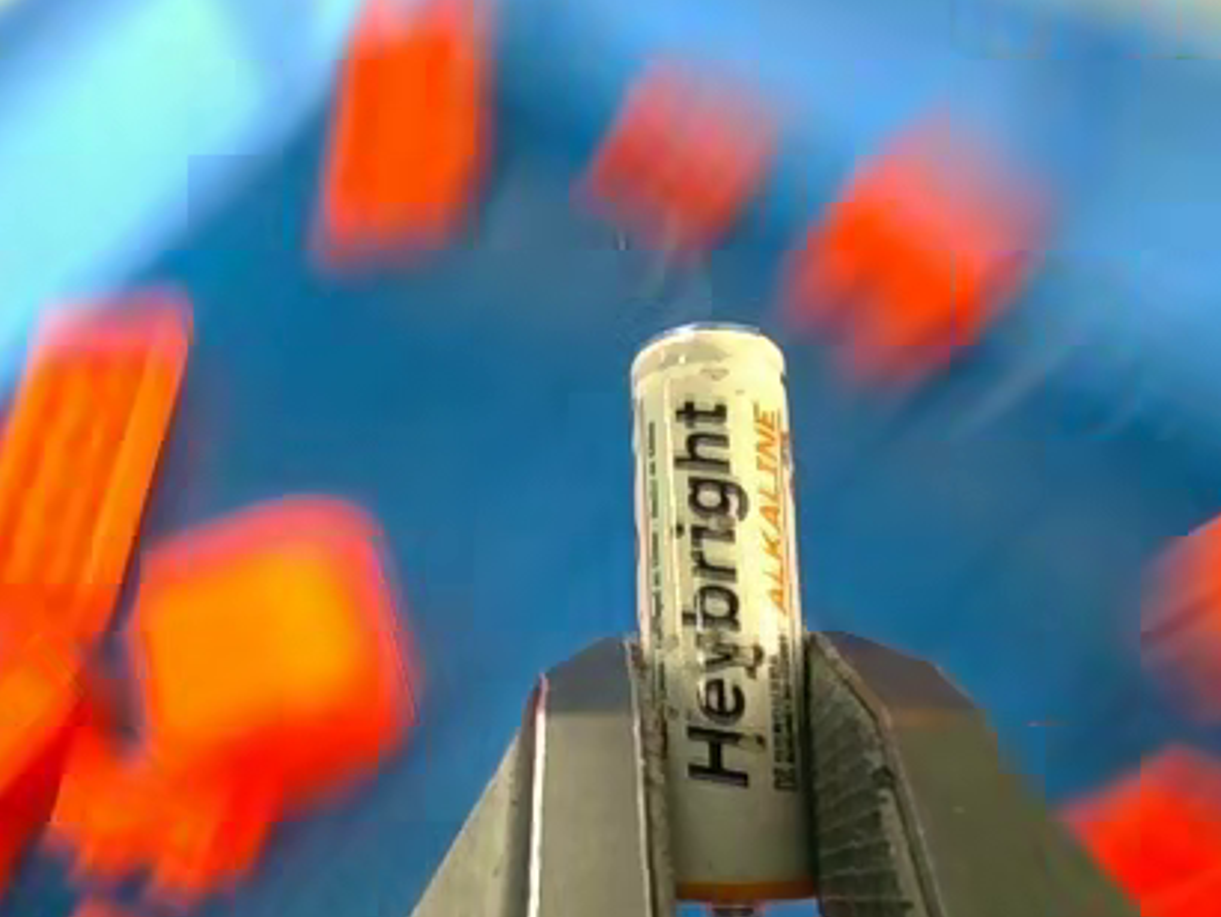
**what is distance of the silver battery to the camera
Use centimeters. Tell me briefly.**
Looks like 10 cm.

